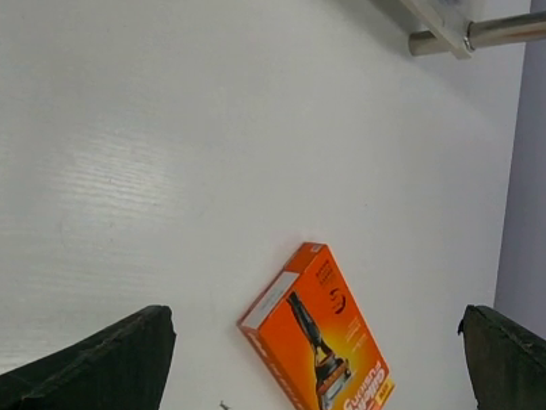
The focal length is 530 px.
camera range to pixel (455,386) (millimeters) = 695
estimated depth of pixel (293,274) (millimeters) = 425
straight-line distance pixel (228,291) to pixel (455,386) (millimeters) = 454
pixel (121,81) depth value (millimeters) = 334
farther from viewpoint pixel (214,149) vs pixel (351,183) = pixel (351,183)
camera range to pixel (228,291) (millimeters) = 397
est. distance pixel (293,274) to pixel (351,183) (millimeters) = 123
